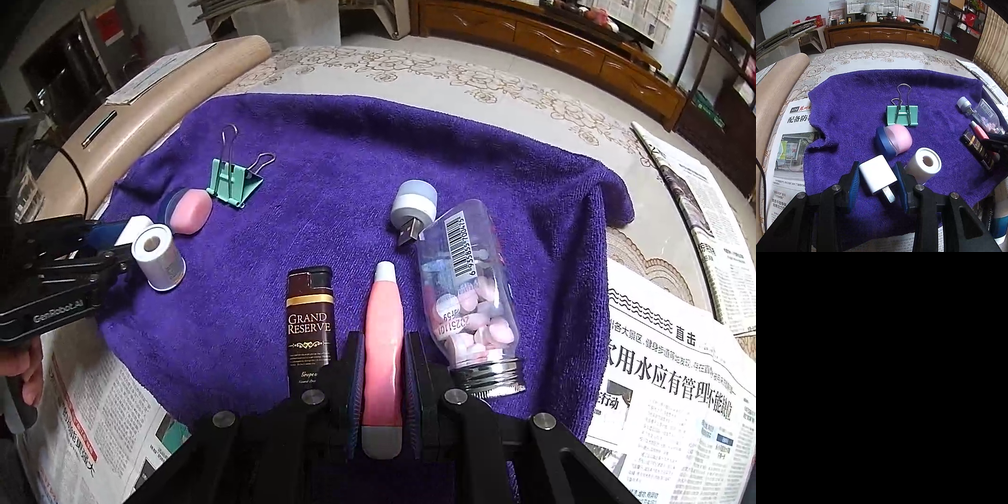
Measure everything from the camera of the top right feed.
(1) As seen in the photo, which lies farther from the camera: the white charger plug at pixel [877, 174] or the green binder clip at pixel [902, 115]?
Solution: green binder clip
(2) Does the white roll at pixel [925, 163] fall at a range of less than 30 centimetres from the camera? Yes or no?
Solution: Yes.
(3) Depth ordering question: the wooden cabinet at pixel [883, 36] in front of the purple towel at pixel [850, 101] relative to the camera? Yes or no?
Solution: No.
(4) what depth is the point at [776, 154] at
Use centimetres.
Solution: 12.4
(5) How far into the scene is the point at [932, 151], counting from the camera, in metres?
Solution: 0.104
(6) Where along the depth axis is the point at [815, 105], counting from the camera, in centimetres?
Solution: 14.3
